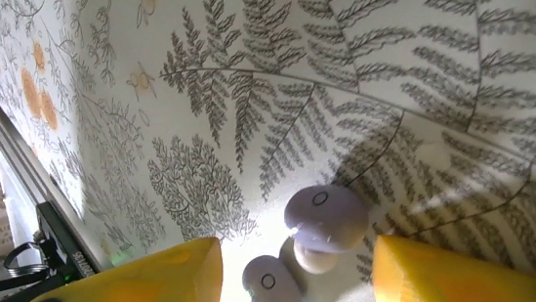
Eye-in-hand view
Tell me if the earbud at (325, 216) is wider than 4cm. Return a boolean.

false

